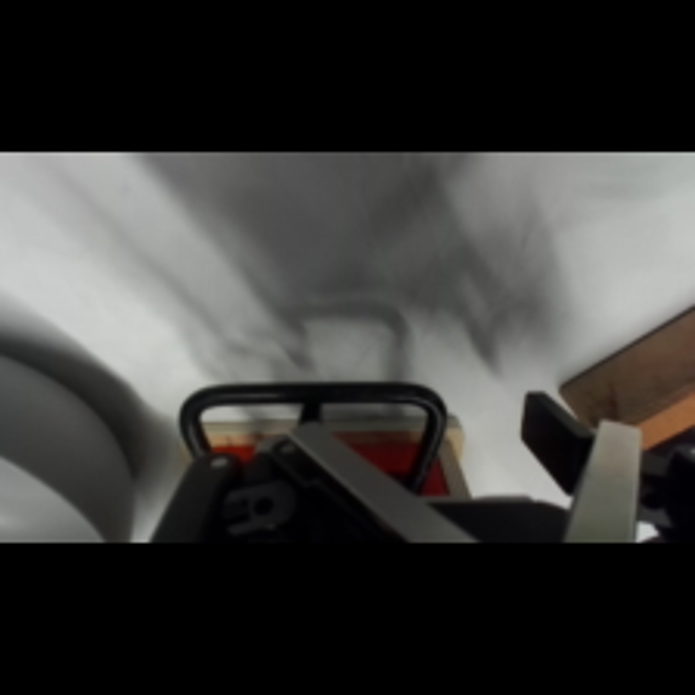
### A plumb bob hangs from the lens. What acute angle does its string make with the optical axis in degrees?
30

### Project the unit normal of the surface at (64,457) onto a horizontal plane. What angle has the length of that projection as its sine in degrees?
78

